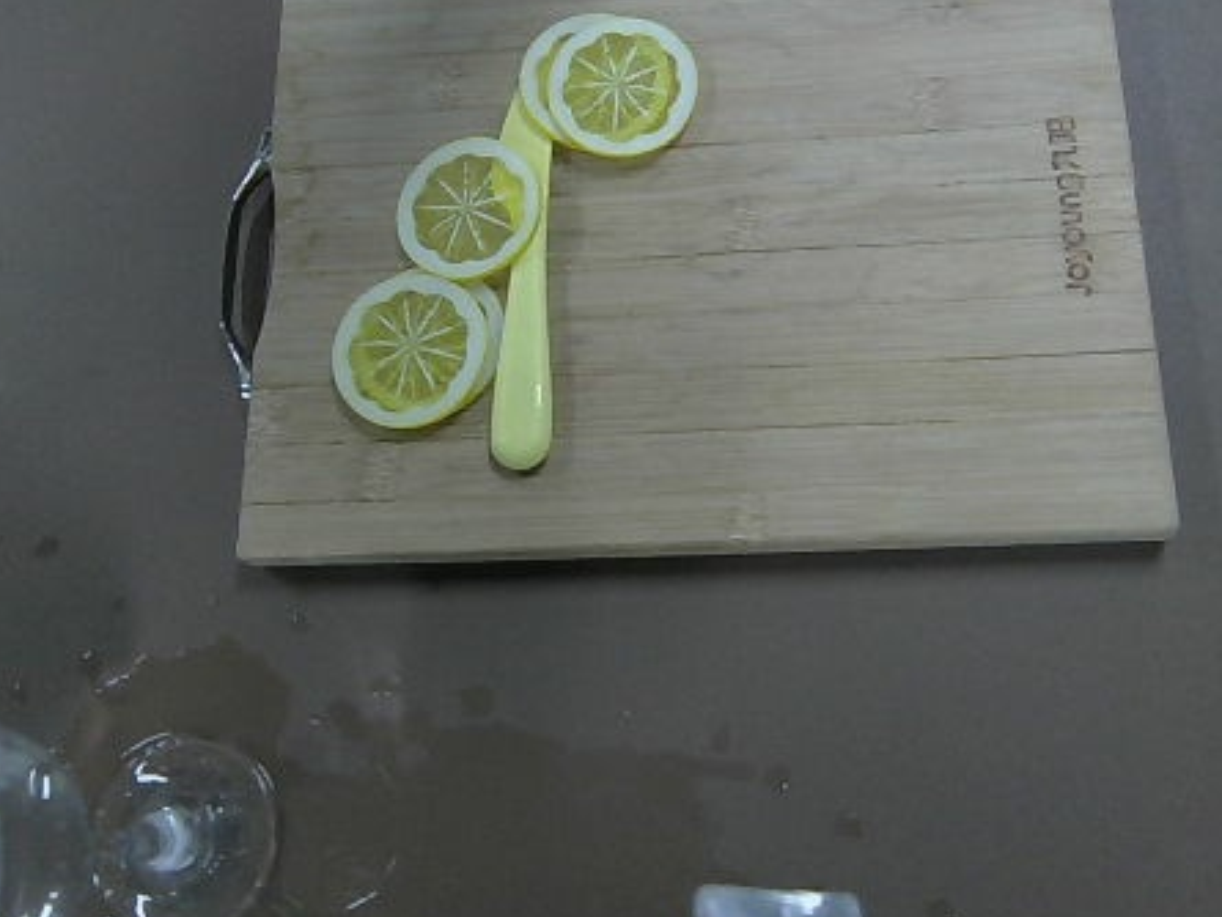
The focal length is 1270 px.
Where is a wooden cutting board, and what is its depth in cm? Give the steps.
Pixel: (858, 325)
Endpoints: (277, 260), (1138, 232)
Apparent size = sqrt((1138 - 277)**2 + (260 - 232)**2) = 861 px
Physical size ~ 32.1 cm
Distance = focal length * physical size / apparent size = 1270 * 32.1 / 861 = 47.3 cm
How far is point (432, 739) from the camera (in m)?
0.449
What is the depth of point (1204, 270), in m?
0.462
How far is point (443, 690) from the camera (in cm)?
45.3
